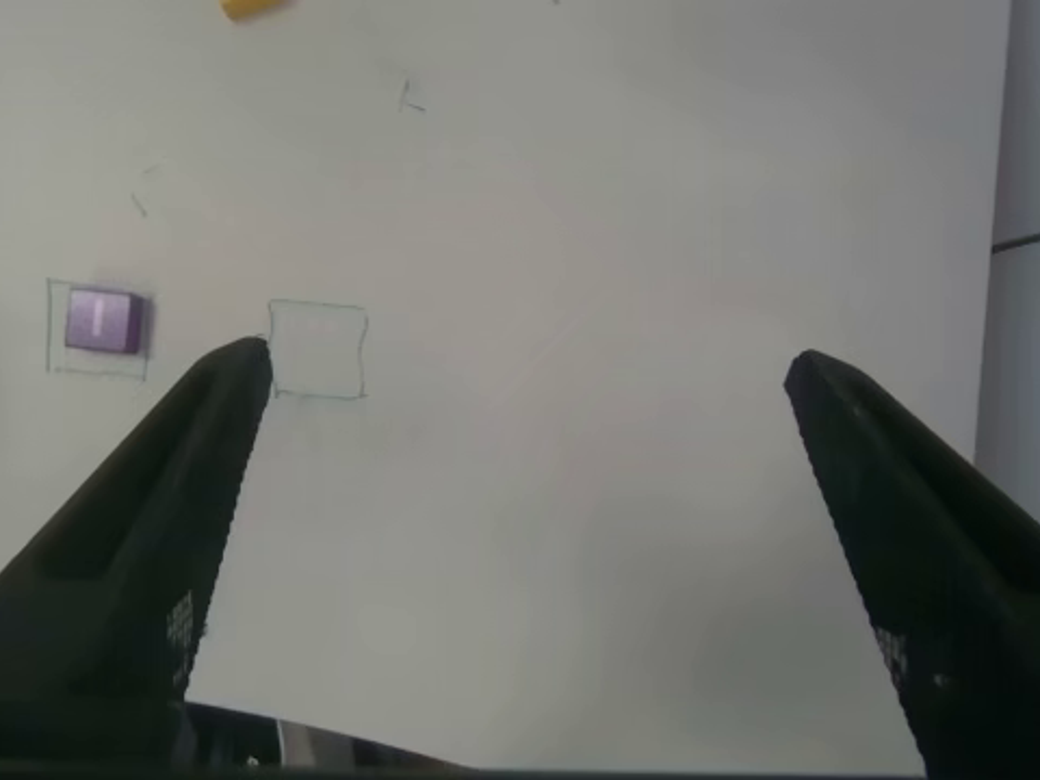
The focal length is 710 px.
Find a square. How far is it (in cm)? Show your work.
Position in the image: (317, 328)
Endpoints: (315, 395), (318, 304)
Size in the image = √((318 - 315)² + (395 - 304)²) = 91 px
Actual size ≈ 4.7 cm
Distance = focal length × actual size / size in the image = 710 × 4.7 / 91 = 36.7 cm
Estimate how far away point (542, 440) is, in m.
0.369
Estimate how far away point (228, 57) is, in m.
0.353
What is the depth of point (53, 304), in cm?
35.1
